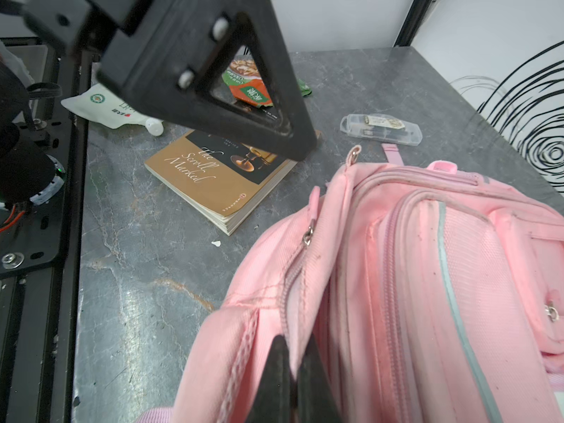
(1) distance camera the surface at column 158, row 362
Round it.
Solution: 0.22 metres.
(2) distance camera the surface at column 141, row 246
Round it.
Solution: 0.27 metres.
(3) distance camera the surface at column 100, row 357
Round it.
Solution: 0.22 metres.
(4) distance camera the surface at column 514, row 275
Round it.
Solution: 0.20 metres.
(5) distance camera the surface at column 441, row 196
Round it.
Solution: 0.20 metres.
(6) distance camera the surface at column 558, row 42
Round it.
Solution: 0.39 metres.
